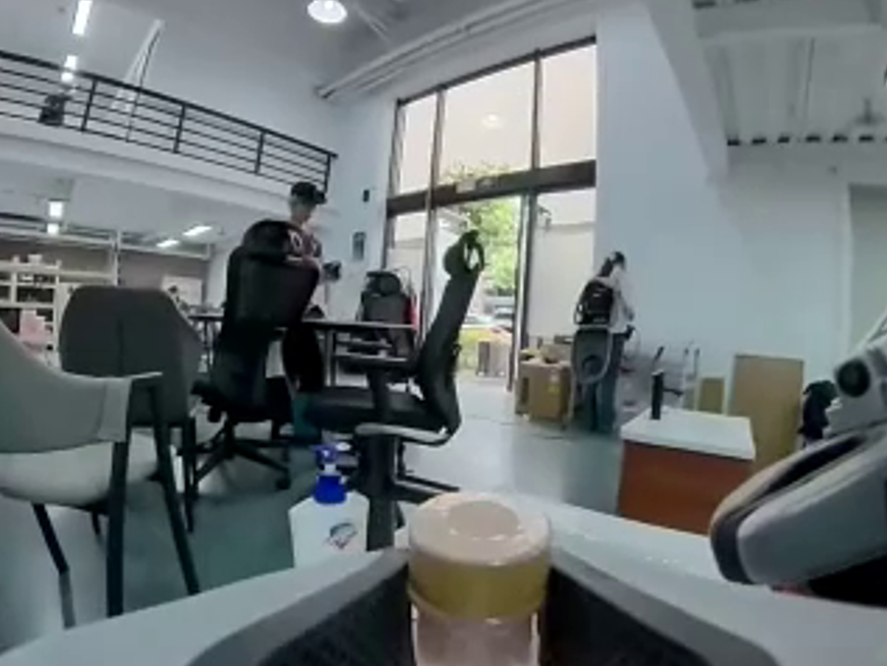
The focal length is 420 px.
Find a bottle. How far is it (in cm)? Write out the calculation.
Location: (325, 527)
Edges: (292, 506), (365, 506)
Size in pixels = 365 − 292 = 73 px
Real size ≈ 6.7 cm
Depth = focal length × real size / size in pixels = 420 × 6.7 / 73 = 38.5 cm
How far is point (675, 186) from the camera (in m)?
3.736
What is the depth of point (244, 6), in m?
4.731
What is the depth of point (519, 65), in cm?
511.1
